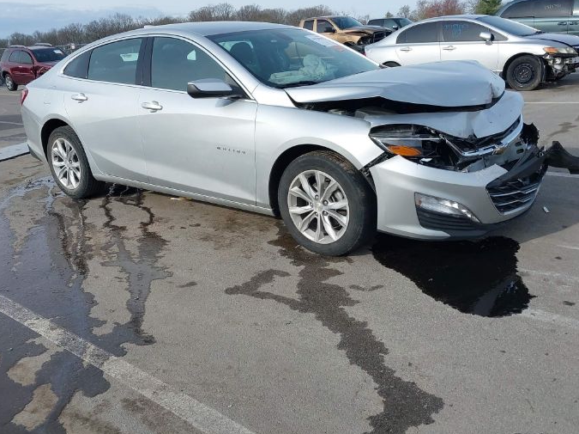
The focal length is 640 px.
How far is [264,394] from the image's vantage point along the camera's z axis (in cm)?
313

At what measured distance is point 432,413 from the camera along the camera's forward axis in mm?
2897

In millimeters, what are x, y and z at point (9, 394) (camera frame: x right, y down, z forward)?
(-1443, 912, 3274)

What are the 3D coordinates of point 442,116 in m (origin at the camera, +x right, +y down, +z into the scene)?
(1.04, -0.68, 4.38)

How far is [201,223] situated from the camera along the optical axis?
5.76 metres

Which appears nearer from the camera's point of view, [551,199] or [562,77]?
[551,199]

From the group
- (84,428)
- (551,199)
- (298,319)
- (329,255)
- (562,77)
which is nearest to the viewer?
(84,428)

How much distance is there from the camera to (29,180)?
25.9 ft

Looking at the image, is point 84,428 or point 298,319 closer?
point 84,428

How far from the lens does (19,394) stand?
10.7 ft

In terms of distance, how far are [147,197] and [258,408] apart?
4129 mm

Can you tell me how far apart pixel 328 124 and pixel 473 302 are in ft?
5.05

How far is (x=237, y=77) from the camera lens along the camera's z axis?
16.5ft

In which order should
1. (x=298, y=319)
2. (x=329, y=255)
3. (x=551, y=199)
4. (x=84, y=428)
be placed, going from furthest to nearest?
(x=551, y=199)
(x=329, y=255)
(x=298, y=319)
(x=84, y=428)

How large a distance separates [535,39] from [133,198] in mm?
9002

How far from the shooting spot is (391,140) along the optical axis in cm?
424

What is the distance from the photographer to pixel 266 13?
4686cm

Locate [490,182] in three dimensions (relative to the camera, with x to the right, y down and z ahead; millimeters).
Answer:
(1320, -226, 4254)

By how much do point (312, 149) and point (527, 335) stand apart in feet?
6.41

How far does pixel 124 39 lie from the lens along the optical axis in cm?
603

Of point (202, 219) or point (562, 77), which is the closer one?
point (202, 219)

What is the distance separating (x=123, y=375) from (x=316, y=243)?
1842mm

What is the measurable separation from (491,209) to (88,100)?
3.92 m
